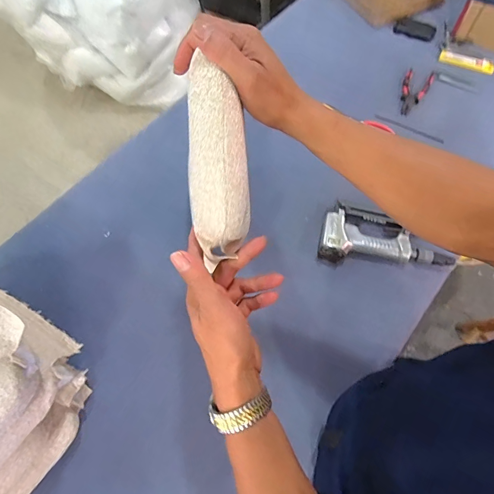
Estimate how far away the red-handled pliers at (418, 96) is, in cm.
85.9
